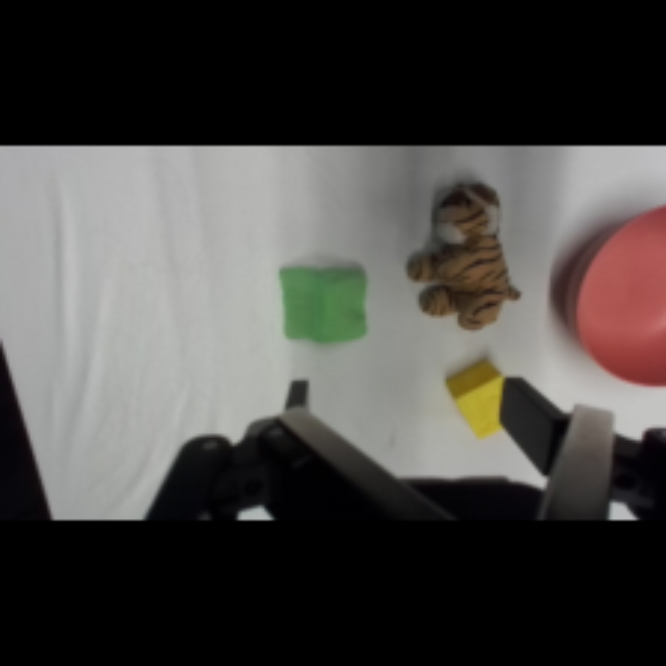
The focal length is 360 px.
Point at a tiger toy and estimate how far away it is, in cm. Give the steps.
Position in the image: (465, 254)
Edge pixels: (443, 191), (472, 328)
Apparent size = √((472 − 443)² + (328 − 191)²) = 140 px
Real size ≈ 13.3 cm
Depth = focal length × real size ÷ apparent size = 360 × 13.3 ÷ 140 = 34.2 cm
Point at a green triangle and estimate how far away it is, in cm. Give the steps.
Position in the image: (322, 301)
Edge pixels: (283, 304), (364, 304)
Apparent size = 364 − 283 = 81 px
Real size ≈ 9.0 cm
Depth = focal length × real size ÷ apparent size = 360 × 9.0 ÷ 81 = 40.0 cm
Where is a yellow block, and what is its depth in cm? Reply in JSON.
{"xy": [477, 396], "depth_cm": 37.7}
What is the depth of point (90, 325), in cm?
44.4
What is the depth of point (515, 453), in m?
0.446
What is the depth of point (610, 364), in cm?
37.0
